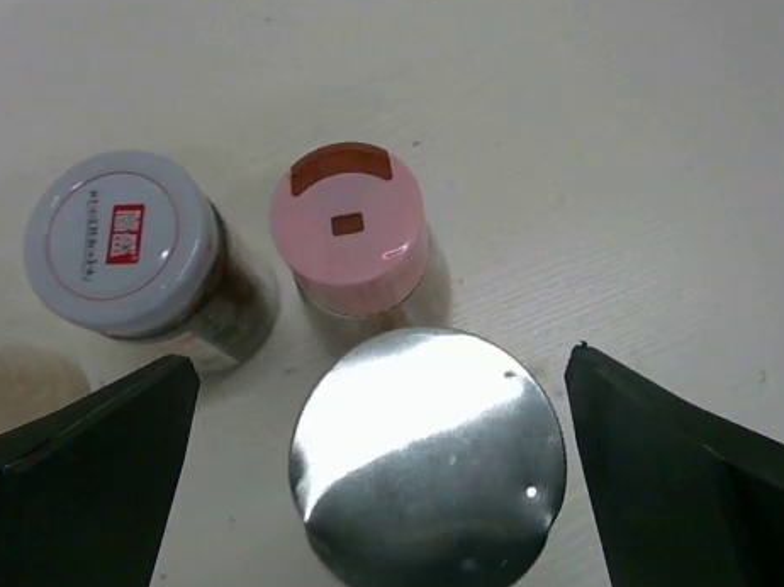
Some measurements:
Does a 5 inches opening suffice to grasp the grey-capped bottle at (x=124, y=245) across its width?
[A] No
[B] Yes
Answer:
[B]
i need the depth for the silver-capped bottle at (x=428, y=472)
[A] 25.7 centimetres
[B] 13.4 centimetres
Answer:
[B]
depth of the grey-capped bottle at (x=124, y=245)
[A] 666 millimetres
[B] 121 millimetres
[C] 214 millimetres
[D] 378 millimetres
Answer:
[C]
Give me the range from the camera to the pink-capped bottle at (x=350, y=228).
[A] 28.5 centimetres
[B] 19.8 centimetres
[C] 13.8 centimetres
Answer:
[B]
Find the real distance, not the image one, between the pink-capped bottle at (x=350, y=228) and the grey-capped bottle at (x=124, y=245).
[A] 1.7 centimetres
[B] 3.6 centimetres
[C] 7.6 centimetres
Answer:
[C]
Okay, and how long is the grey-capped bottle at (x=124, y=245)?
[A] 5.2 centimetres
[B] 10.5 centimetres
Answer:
[B]
